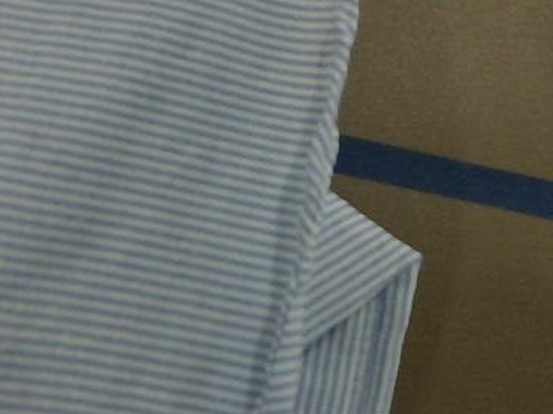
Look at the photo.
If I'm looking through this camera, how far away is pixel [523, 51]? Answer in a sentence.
The depth at pixel [523, 51] is 173 mm.
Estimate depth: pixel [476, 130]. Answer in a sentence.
In this image, the depth of pixel [476, 130] is roughly 171 mm.
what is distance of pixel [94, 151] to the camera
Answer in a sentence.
In camera coordinates, pixel [94, 151] has a depth of 151 mm.
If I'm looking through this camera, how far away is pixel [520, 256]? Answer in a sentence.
Pixel [520, 256] sits 168 mm from the camera.
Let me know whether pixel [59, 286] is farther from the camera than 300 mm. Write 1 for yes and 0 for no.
0
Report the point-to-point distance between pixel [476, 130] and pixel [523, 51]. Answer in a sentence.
In the real scene, pixel [476, 130] and pixel [523, 51] are separated by 26 mm, point to point.
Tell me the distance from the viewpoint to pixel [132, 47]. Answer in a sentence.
The distance from the camera to pixel [132, 47] is 154 mm.
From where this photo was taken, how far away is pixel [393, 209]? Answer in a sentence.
Pixel [393, 209] sits 169 mm from the camera.
